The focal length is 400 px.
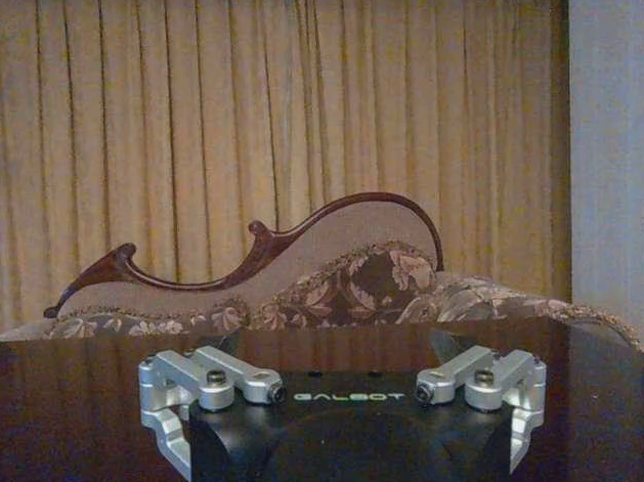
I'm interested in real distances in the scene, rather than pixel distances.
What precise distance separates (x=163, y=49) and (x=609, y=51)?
7.015 feet

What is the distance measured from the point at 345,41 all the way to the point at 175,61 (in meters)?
0.95

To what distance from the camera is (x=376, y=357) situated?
45.1 centimetres

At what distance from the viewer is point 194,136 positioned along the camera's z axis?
2186 mm

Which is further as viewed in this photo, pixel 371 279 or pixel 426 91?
pixel 426 91

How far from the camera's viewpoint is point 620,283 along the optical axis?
1.69 metres

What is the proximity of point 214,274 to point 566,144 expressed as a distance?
2178 mm

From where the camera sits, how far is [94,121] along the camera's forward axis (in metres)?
2.14

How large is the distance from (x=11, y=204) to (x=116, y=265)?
0.97m

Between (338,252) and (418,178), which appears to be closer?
(338,252)

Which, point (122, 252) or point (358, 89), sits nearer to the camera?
point (122, 252)

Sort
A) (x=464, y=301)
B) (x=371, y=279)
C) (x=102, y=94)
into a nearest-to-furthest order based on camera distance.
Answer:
1. (x=464, y=301)
2. (x=371, y=279)
3. (x=102, y=94)

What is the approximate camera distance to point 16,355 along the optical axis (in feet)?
1.59

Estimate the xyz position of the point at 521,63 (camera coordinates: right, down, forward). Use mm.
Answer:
(1164, -1034, 2340)

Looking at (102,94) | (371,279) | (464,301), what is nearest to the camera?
(464,301)

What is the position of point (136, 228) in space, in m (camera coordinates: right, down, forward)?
(-1.022, -0.068, 2.187)

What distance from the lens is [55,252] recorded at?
216.2 cm

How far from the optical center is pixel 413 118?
7.565 feet

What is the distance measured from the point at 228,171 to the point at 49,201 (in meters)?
0.98

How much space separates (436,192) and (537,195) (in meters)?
0.61

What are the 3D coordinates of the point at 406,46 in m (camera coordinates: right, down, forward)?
(0.484, -1.111, 2.287)

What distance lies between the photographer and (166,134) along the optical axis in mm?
2171

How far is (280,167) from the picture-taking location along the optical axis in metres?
2.23
